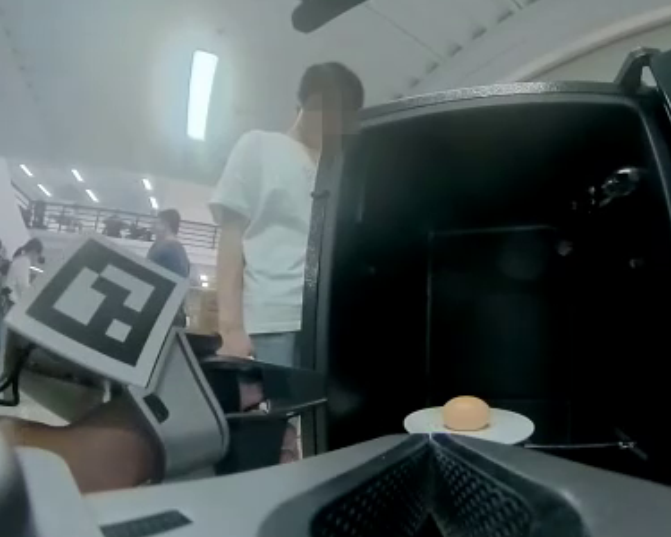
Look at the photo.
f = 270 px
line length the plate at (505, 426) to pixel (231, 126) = 3.414 meters
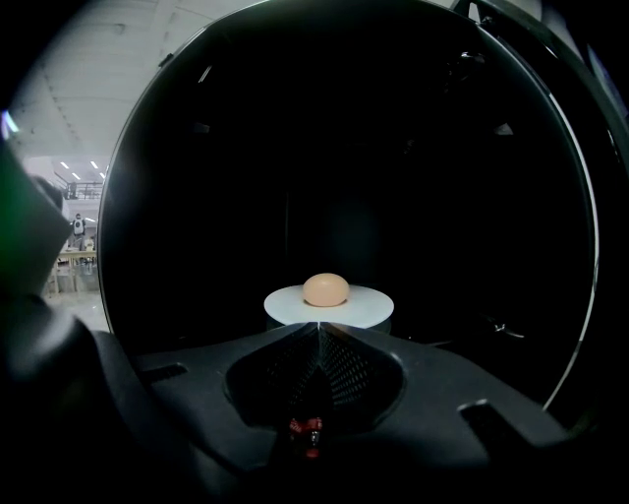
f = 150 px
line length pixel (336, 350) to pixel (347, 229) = 0.245 meters
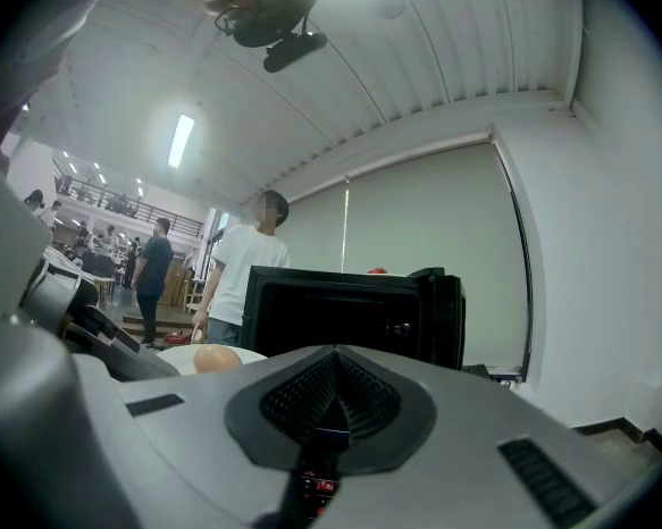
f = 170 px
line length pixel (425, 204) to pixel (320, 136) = 1.461 meters
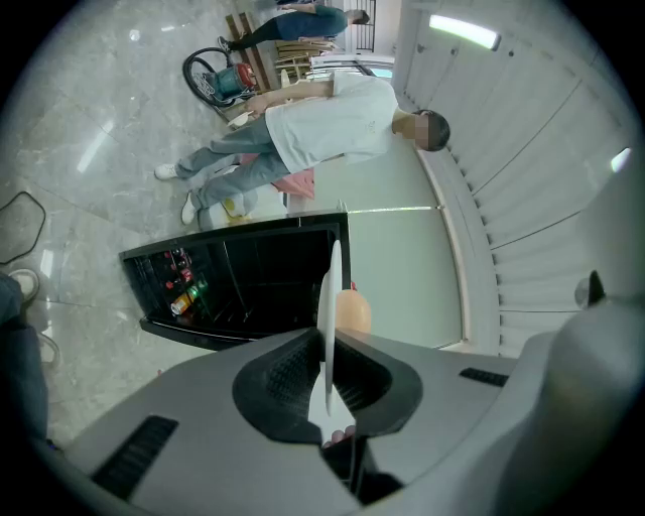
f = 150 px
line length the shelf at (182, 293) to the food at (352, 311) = 0.796 meters
